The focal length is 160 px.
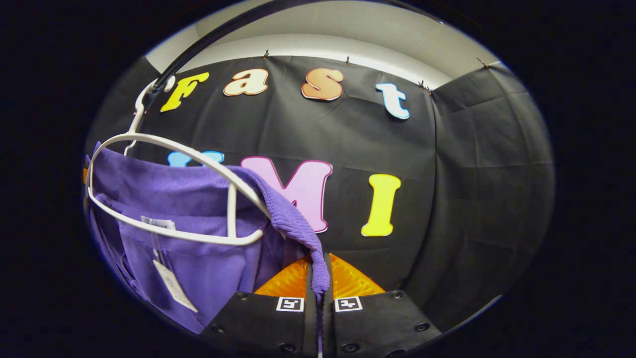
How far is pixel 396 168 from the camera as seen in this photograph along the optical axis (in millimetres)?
634

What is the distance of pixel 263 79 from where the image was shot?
599mm

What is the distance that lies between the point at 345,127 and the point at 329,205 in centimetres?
36.7

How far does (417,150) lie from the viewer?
2.186 feet

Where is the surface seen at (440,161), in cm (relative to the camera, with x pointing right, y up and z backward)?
(66.2, 13.4, -66.5)

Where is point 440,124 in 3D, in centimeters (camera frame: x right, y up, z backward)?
(73.9, 40.5, -68.8)

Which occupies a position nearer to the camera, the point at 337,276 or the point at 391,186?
the point at 337,276

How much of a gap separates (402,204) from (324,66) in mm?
919

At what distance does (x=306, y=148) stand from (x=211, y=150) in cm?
39.5

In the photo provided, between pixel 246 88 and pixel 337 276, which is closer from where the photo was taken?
pixel 337 276

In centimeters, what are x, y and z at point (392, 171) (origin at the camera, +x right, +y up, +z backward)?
(31.8, 5.6, -62.9)

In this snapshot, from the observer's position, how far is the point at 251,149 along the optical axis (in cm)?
55.8

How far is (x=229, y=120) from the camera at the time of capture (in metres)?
0.554

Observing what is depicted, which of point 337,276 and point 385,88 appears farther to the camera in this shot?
point 385,88

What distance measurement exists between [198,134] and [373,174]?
79.0 cm

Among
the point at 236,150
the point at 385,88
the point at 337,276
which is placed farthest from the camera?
the point at 385,88

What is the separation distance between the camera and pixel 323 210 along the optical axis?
0.567 metres

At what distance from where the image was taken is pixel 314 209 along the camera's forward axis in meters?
0.562

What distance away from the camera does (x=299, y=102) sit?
60.9cm

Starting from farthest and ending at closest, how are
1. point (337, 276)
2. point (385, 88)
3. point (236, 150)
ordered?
point (385, 88) → point (236, 150) → point (337, 276)

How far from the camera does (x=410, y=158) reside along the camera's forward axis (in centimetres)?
65.3

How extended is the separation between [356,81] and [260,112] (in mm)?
539

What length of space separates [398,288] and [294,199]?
2.685 ft
